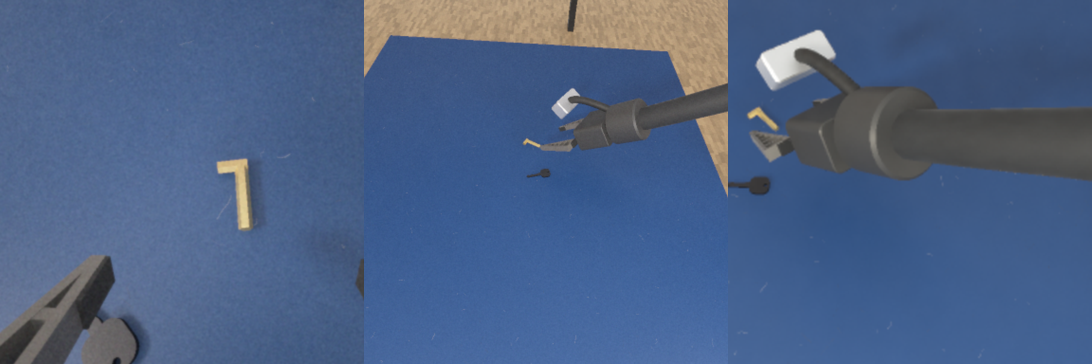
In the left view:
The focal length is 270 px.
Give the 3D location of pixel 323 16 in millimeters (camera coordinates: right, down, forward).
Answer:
(111, -130, 193)

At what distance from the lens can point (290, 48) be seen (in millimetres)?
187

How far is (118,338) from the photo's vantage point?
0.424ft

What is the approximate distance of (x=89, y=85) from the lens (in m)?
0.23

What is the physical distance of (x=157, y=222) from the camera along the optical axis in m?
0.15

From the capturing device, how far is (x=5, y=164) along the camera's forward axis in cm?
20.8

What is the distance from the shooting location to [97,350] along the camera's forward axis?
0.13 meters

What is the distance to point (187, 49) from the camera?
0.22 m

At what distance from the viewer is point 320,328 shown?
0.11m

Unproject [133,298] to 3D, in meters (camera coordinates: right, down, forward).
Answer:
(-0.021, 0.056, 0.139)

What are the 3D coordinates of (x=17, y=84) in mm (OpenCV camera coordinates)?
(-129, -80, 251)

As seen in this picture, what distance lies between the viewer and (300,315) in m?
0.11
